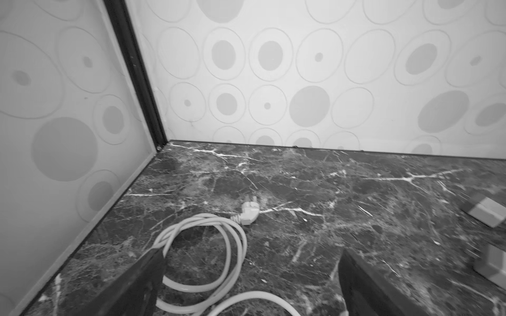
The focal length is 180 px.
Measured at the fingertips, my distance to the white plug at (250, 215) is 0.210 m.
